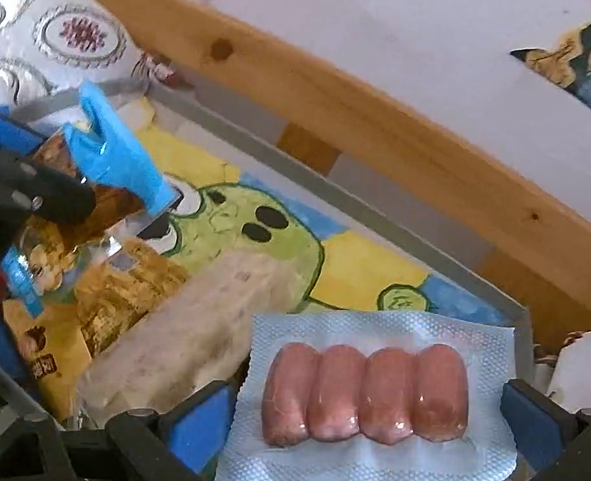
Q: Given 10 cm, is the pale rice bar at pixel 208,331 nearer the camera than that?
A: No
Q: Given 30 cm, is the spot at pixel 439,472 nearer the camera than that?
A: Yes
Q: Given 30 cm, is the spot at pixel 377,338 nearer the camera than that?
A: Yes
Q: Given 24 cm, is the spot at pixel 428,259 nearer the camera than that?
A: No
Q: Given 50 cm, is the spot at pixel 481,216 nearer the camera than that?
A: Yes
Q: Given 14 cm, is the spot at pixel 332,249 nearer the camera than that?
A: No
